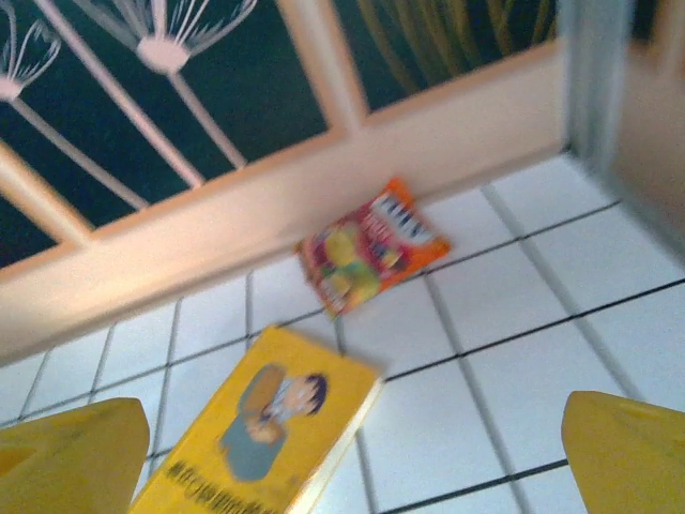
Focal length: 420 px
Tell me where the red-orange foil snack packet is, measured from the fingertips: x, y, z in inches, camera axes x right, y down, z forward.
[1.0, -1.9, 13.5]
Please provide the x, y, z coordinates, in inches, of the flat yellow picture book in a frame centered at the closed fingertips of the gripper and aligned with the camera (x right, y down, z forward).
[-2.6, 4.2, 10.4]
